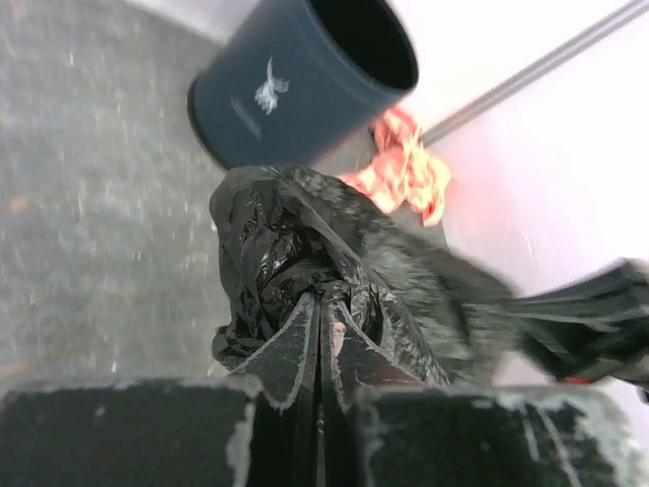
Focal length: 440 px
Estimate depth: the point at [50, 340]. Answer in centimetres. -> Looks like 43.7 centimetres.
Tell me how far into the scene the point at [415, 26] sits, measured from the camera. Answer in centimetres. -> Estimated at 81.8 centimetres.
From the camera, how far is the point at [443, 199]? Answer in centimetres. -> I'd say 101.8 centimetres.
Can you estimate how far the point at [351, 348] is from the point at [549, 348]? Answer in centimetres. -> Around 31.6 centimetres, point to point.
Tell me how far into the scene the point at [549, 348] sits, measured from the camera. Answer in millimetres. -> Close to 349 millimetres.
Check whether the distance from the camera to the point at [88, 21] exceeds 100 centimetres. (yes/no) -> No.
